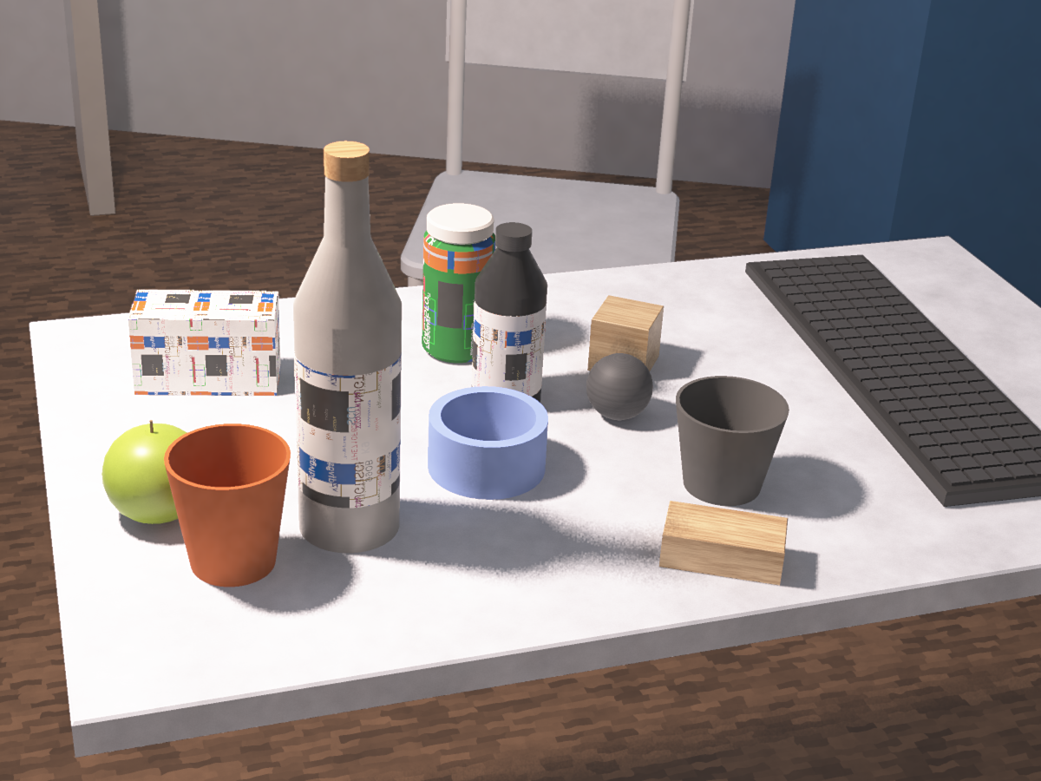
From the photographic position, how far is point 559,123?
13.462 ft

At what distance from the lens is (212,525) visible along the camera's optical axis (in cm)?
110.2

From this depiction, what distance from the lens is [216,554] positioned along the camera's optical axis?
1.118m

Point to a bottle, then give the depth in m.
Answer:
(348, 373), 1.105 m

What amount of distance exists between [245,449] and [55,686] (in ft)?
4.321

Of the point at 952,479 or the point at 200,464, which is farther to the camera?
the point at 952,479

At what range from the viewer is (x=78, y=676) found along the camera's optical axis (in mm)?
1047

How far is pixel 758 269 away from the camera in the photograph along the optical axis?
161.1 cm

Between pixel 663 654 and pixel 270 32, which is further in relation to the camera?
pixel 270 32

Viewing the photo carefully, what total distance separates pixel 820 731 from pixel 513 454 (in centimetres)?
125.3

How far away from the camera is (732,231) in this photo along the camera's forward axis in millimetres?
3871

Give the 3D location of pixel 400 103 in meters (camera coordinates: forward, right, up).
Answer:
(4.128, -0.310, 0.739)

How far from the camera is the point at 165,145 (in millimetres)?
4183

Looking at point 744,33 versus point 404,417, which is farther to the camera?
point 744,33

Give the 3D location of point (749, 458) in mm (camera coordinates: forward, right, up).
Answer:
(1228, 175, -52)

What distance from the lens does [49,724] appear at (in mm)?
2257

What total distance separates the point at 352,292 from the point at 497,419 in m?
0.262

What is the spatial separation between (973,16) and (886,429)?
195.2cm
